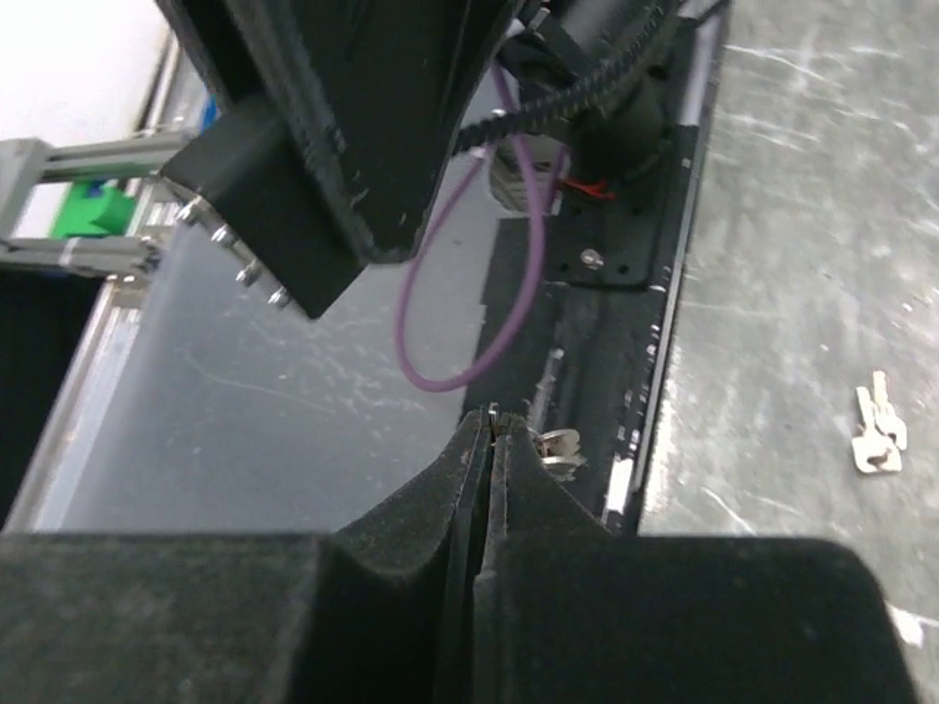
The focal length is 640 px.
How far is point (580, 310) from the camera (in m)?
0.402
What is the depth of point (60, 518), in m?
0.569
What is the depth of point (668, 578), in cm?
3.2
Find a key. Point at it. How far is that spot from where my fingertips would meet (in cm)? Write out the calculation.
Where the fingertips would meet: pixel (495, 429), depth ≈ 14.9 cm
Key: pixel (891, 426), depth ≈ 30.9 cm
Forward = object depth - fingertip depth = 30.9 - 14.9 = 16.0 cm
Right of the fingertips ≈ 18.7 cm
Down from the fingertips ≈ 1.9 cm
Total distance = √(forward² + right² + down²) = √(16.0² + 18.7² + 1.9²) = 24.7 cm
